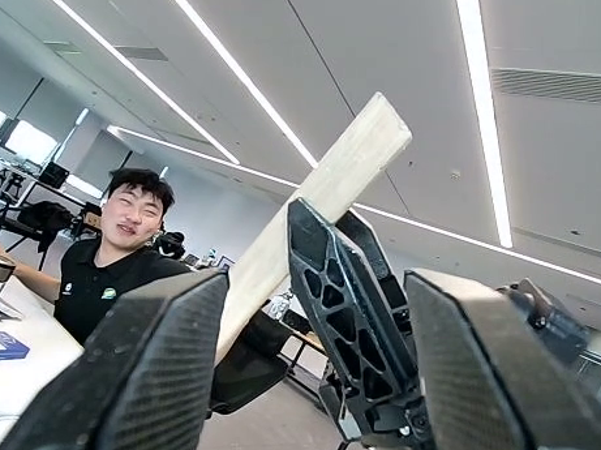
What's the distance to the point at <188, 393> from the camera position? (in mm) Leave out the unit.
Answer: 75
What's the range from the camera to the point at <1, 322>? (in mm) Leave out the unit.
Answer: 897
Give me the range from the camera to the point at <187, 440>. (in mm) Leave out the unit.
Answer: 74
